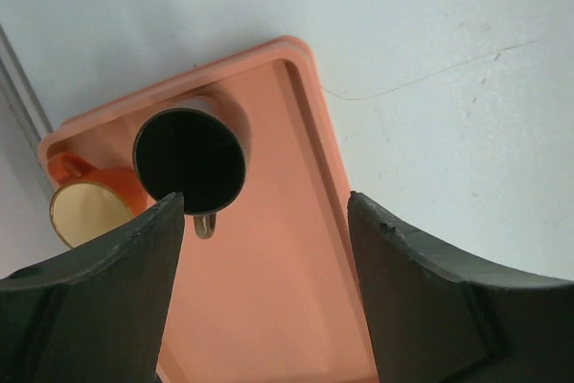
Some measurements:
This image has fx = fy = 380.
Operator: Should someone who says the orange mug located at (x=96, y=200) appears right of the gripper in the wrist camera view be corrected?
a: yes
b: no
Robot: a: yes
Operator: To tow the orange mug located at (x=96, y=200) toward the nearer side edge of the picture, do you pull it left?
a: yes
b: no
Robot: a: yes
